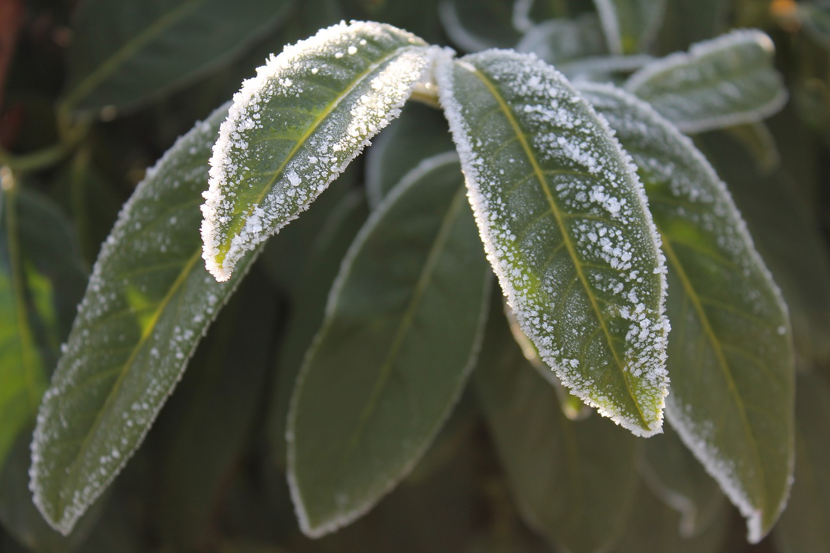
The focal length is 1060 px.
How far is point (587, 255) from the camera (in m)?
0.195
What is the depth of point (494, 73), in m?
0.228
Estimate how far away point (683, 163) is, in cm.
25.0
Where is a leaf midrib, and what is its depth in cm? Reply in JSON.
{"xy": [565, 236], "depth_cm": 19.8}
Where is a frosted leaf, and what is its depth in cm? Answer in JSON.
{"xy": [716, 317], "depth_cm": 25.1}
